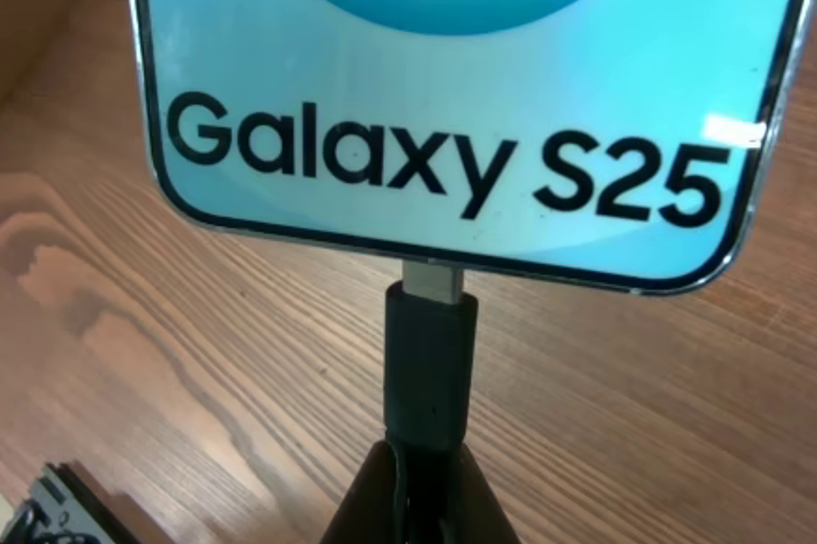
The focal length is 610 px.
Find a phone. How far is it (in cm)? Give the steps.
Position in the image: (458, 88)
Edge pixels: (144, 102), (784, 102)
Apparent span = 784 - 144 = 640 px
Actual span ~ 6.7 cm
Distance = focal length * actual span / apparent span = 610 * 6.7 / 640 = 6.4 cm
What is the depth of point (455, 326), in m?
0.084
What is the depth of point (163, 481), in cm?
46.7
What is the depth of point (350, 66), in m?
0.063
